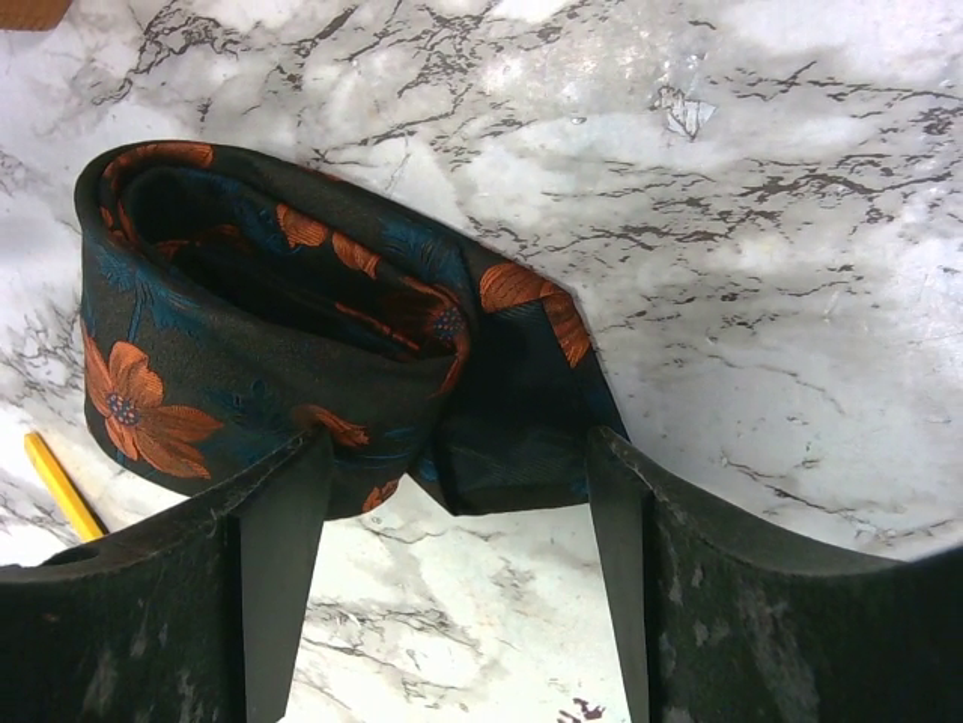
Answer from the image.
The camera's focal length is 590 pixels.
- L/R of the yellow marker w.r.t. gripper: left
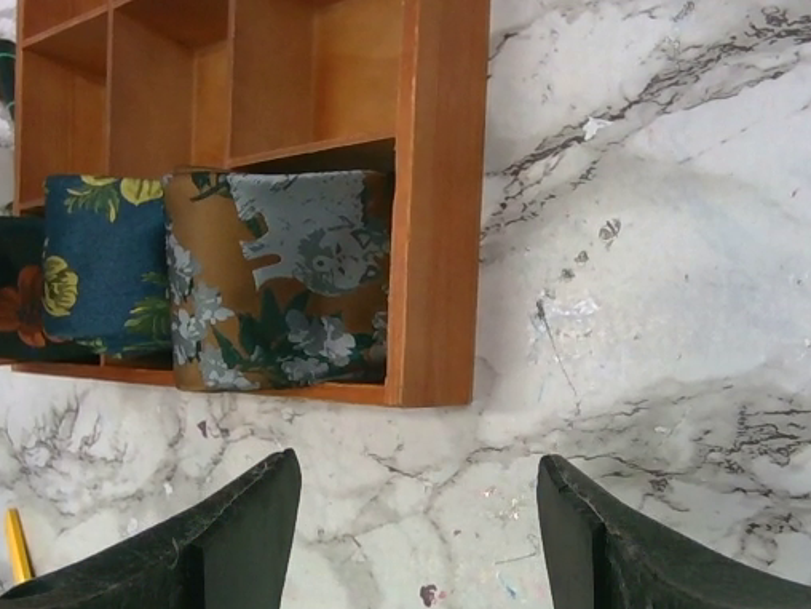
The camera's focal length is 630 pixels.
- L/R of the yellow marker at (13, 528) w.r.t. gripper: left
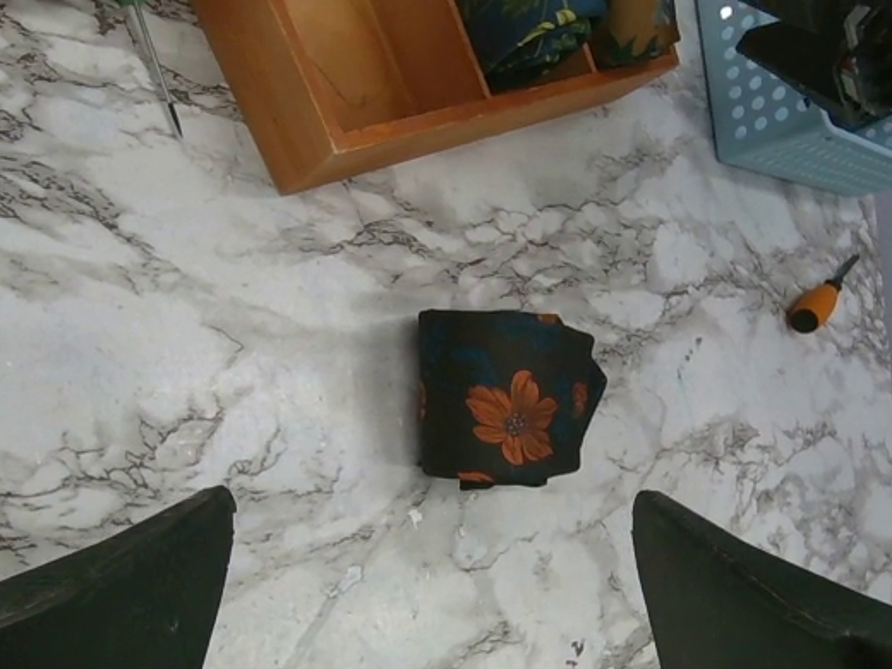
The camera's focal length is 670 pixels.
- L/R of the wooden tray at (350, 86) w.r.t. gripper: left
